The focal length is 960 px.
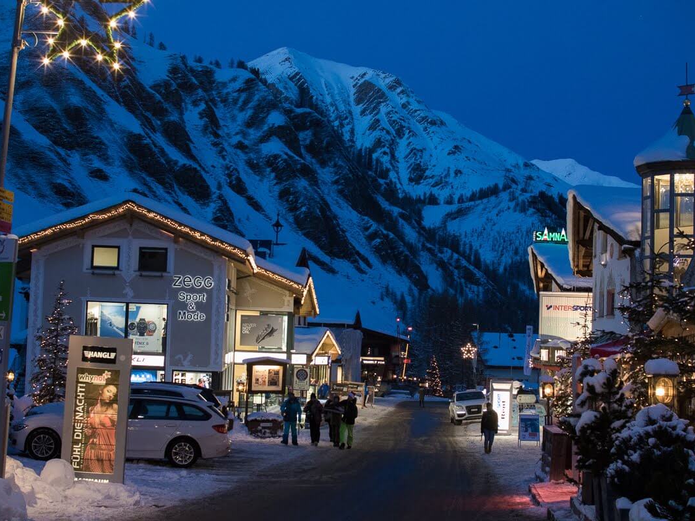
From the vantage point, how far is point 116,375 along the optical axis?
16744 millimetres

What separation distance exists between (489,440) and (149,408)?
12.3m

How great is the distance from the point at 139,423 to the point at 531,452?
1402 cm

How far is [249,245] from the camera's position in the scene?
39.0 metres

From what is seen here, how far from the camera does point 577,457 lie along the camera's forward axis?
17.4 meters

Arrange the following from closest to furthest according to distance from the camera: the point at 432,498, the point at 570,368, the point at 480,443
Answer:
the point at 432,498 < the point at 570,368 < the point at 480,443

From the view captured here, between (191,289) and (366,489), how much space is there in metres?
21.5

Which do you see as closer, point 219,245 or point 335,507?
point 335,507

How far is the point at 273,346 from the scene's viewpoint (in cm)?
4360

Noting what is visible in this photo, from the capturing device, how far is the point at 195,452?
21.4m

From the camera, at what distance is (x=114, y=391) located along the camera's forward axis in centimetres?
1676

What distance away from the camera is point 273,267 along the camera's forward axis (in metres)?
43.0

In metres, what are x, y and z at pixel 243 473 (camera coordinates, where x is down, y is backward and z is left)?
(4.70, -21.12, 2.29)

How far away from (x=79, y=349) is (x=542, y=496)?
8.63 m

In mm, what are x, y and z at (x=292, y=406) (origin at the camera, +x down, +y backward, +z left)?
(4479, -29362, 1696)

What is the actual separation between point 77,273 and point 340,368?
39.1 metres

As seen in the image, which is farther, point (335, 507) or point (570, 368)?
point (570, 368)

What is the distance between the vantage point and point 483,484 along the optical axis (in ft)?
67.8

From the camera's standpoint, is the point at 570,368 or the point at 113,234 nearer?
the point at 570,368

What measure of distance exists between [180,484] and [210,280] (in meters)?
21.4

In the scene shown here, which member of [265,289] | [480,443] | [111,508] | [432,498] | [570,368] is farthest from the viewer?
[265,289]

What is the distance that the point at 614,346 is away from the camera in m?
25.2

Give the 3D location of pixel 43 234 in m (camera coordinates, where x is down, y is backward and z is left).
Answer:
(-1.01, -37.84, 11.98)
